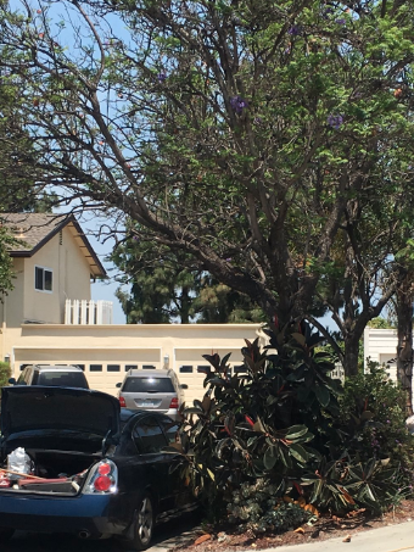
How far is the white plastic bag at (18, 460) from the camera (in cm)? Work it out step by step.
Edges: (20, 446), (20, 474)
Physical span ≈ 29.5 cm
Apparent span = 474 - 446 = 28 px
Focal length ≈ 890 px
Distance from the camera = focal length * physical span / apparent span = 890 * 29.5 / 28 = 937.7 cm
